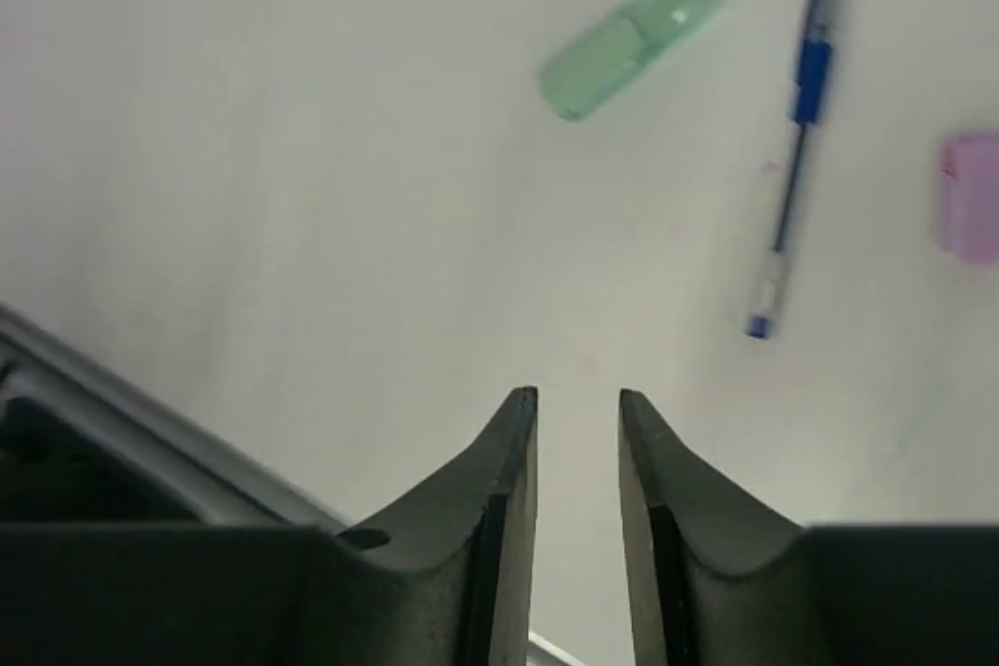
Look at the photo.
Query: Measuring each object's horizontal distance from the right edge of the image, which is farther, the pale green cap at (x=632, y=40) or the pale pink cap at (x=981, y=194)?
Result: the pale green cap
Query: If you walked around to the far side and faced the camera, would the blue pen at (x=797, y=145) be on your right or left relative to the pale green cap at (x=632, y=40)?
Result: left
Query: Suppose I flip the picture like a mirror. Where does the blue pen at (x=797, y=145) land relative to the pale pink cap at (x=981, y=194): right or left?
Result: right
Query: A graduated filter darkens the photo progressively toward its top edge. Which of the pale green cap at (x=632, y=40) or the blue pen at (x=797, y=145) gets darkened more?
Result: the pale green cap
